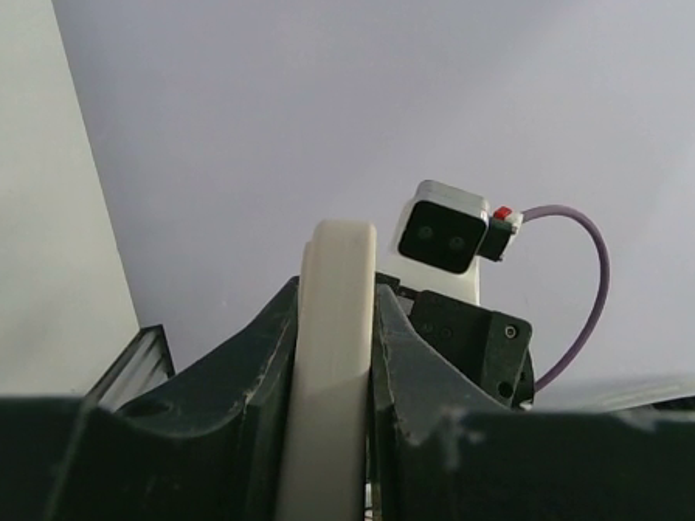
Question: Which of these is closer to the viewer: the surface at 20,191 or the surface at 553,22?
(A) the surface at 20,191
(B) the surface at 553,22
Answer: (A) the surface at 20,191

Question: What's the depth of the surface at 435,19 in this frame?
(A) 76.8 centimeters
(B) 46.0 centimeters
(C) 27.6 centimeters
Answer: (A) 76.8 centimeters

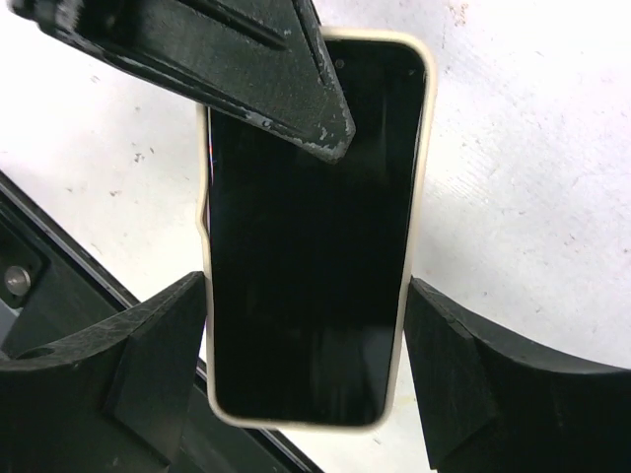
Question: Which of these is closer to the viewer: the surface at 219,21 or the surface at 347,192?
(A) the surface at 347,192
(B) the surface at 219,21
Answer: (B) the surface at 219,21

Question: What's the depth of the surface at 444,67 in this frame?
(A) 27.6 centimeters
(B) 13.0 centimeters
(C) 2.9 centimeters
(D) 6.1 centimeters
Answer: (A) 27.6 centimeters

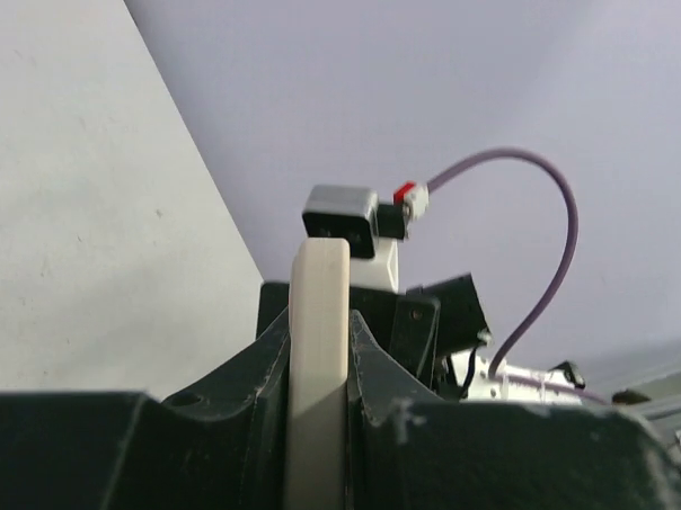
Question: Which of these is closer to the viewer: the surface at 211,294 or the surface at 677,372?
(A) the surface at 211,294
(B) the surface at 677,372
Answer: (A) the surface at 211,294

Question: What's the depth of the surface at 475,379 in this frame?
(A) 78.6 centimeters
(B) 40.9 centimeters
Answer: (B) 40.9 centimeters

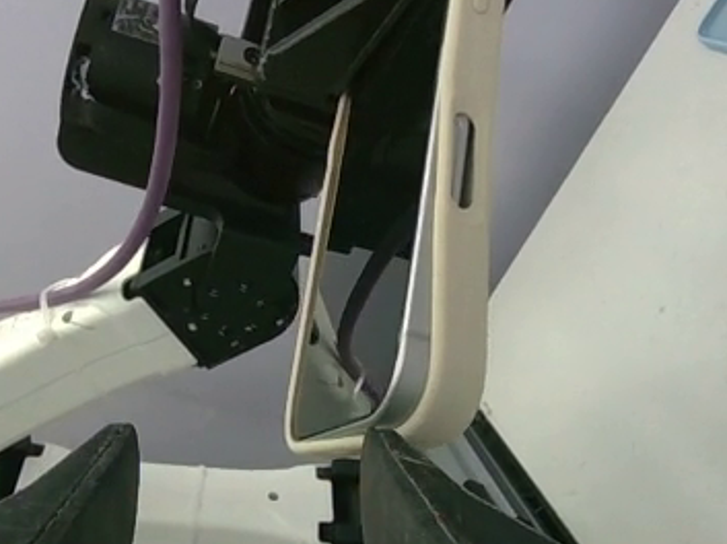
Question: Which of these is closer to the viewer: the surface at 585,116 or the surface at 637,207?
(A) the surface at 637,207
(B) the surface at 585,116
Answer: (A) the surface at 637,207

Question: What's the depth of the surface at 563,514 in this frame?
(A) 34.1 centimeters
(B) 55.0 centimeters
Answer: (B) 55.0 centimeters

